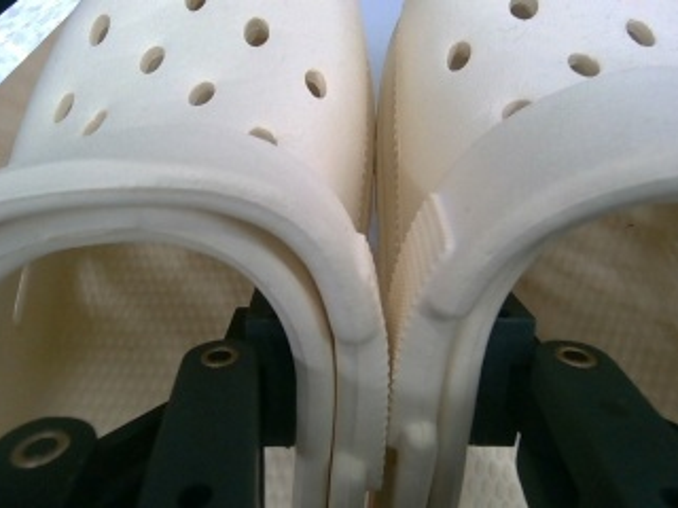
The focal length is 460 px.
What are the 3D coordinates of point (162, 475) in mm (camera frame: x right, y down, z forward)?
(-19, 24, 48)

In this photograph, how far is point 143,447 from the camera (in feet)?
0.21

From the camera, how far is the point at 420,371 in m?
0.07

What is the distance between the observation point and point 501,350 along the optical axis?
2.96 inches

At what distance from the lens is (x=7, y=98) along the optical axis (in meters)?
0.43

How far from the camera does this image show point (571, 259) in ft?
0.53

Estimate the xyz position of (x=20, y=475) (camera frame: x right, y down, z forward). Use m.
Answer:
(-0.036, 0.025, 0.050)

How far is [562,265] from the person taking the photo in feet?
0.52

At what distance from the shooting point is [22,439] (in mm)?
56

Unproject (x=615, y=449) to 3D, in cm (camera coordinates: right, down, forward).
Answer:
(3.2, 2.3, 5.3)

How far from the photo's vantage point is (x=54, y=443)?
5.6 cm

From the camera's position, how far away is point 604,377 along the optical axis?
0.07m
